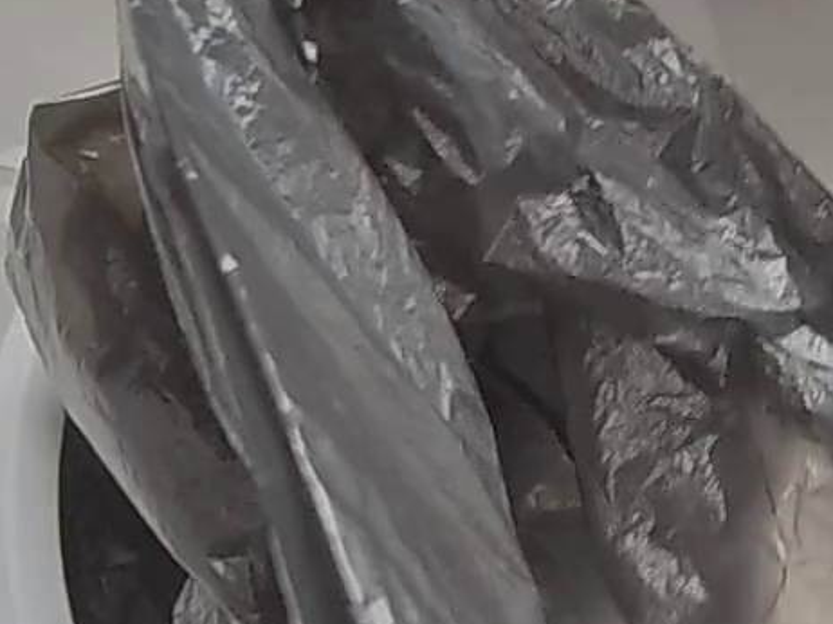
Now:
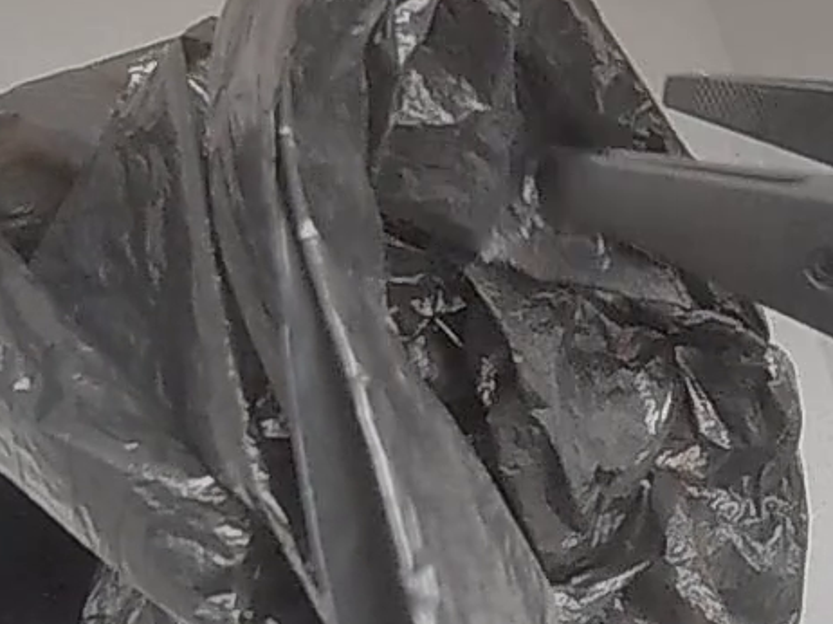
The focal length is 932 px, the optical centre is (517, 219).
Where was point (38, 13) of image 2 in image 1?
[97, 15]
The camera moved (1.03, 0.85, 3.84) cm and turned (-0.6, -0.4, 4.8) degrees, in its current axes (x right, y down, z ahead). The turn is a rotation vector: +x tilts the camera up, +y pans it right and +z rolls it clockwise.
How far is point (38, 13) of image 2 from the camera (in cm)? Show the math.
In image 1: (97, 15)
Lens distortion: too large to triangulate
Estimated depth ≈ 44.6 cm
